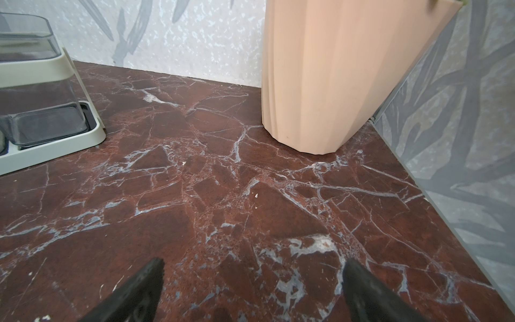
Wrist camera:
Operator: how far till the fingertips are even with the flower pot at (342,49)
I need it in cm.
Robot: 13.2 centimetres
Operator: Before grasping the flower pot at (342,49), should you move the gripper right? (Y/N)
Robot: Y
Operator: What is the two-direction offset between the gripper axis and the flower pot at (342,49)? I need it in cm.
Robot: 8.3 centimetres to the right, 10.0 centimetres up
